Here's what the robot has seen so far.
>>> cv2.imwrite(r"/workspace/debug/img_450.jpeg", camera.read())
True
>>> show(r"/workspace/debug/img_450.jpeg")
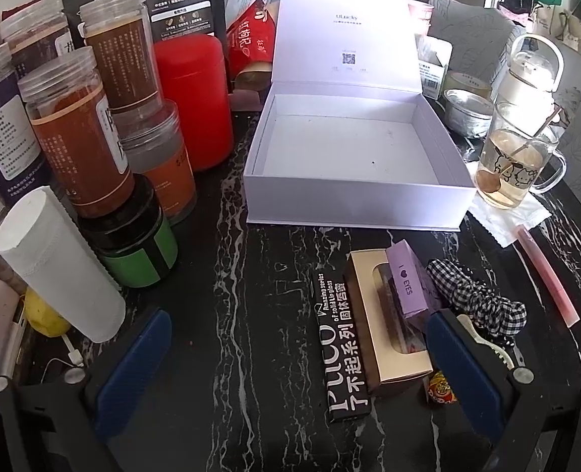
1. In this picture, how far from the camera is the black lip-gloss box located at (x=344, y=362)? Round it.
approx. 20 centimeters
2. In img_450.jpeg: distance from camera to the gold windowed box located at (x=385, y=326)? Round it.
approx. 19 centimeters
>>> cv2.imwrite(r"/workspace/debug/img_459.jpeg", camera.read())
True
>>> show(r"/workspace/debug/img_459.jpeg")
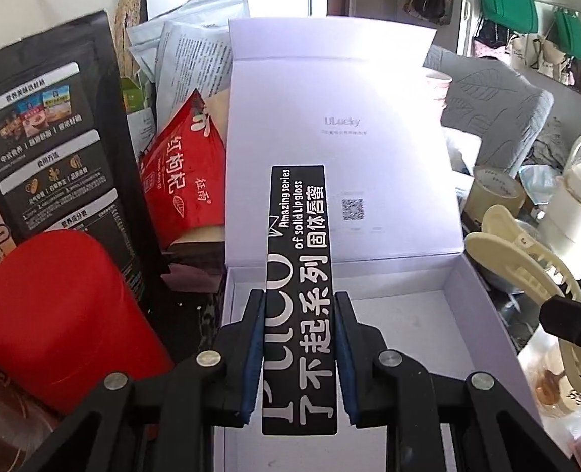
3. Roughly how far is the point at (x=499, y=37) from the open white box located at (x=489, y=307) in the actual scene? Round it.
approx. 192 centimeters
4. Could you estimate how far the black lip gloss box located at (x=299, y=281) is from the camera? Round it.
approx. 12 centimeters
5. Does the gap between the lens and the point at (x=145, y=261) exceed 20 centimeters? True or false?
true
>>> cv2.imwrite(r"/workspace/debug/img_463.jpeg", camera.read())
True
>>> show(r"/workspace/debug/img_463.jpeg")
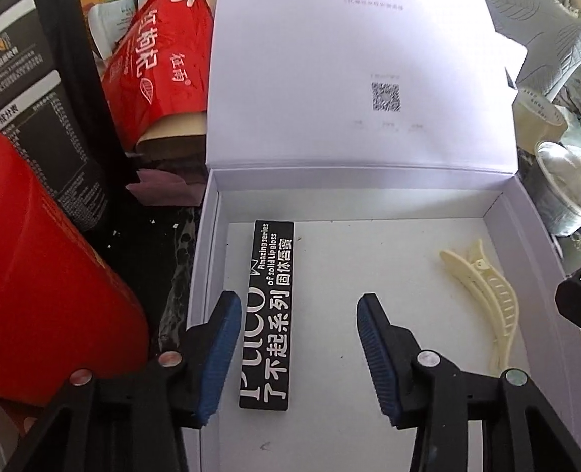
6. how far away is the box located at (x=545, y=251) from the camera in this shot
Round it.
approx. 16 centimeters
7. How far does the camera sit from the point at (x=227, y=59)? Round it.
approx. 17 centimeters
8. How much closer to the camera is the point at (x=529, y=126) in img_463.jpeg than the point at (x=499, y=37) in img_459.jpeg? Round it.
97 centimeters
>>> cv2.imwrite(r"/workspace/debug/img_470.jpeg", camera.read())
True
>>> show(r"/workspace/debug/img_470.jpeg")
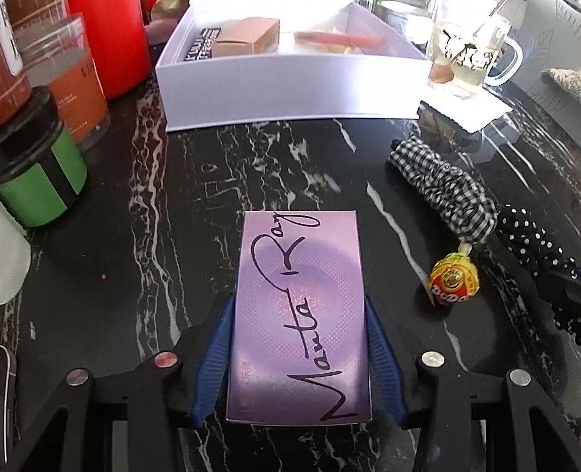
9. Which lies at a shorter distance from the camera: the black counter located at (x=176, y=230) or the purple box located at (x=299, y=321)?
the purple box
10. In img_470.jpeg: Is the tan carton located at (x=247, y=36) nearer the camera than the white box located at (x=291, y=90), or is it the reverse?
the white box
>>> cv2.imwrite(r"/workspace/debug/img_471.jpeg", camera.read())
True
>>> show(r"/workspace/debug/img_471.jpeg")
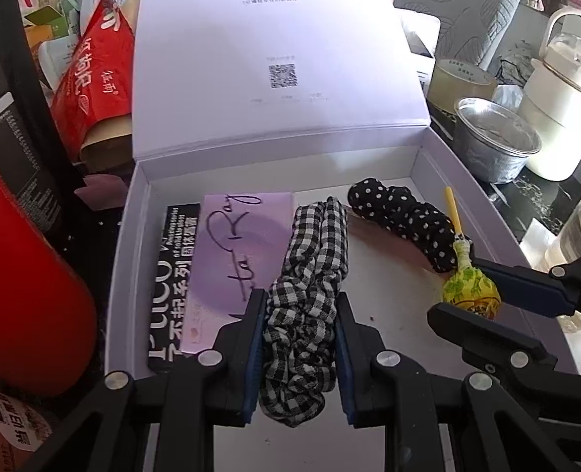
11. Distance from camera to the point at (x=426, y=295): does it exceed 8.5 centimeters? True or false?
true
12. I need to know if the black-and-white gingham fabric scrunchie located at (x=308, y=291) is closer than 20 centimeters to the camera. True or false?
true
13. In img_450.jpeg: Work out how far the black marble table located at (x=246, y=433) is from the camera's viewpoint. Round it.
approx. 18 centimeters
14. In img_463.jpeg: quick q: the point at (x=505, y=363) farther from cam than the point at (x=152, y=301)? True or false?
false
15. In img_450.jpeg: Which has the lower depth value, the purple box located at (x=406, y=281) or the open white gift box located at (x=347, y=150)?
the purple box
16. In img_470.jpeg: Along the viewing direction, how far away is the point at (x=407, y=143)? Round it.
approx. 20 centimeters
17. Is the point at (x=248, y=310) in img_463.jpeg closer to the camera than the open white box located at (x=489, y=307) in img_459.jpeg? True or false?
true
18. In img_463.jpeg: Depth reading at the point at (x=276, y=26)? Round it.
approx. 17 centimeters
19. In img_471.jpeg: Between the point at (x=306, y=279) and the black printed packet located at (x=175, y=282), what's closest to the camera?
the point at (x=306, y=279)
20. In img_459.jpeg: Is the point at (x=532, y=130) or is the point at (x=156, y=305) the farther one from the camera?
the point at (x=532, y=130)
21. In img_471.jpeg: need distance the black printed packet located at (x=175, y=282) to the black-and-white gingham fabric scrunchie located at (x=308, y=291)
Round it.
approx. 10 centimeters
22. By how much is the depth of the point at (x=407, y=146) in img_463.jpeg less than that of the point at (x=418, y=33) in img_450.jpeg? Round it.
29 centimeters
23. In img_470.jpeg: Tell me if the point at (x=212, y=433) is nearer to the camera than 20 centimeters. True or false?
true
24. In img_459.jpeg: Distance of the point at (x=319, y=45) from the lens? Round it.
approx. 29 centimeters
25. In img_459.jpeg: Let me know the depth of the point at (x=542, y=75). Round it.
approx. 139 centimeters
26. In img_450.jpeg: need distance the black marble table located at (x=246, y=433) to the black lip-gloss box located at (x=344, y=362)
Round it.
approx. 9 centimeters
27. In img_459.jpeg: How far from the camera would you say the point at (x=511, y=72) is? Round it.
approx. 48 centimeters
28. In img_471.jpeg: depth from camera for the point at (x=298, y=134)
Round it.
approx. 21 centimeters
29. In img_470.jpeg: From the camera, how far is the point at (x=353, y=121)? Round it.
approx. 25 centimeters
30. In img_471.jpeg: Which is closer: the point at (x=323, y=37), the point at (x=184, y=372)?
the point at (x=184, y=372)
